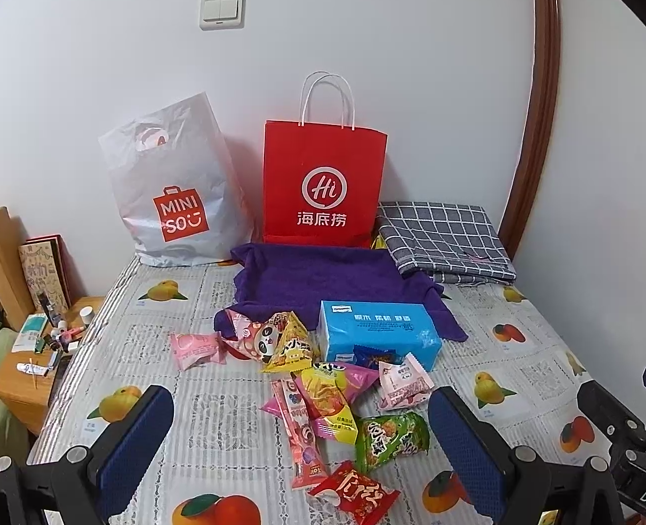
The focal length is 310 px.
In the real scene, the point at (153, 182) and the point at (296, 231) are separated by 11.5 inches, point to point.
Between the point at (199, 481) and the point at (153, 182), the greater distance from the camera belongs to the point at (153, 182).
The real-world distance between the point at (199, 481) and the point at (434, 85) is approximately 32.2 inches.
A straight line from the point at (251, 486) to the point at (201, 272) would be 16.2 inches long.
The camera depth at the point at (296, 231) is 24.0 inches.
From the camera's viewpoint, the farther of the point at (271, 350) and the point at (434, 85) is the point at (434, 85).
The distance between the lens and the point at (201, 272) is 21.7 inches.
The distance from the camera to the point at (251, 486) comes out to 9.0 inches.
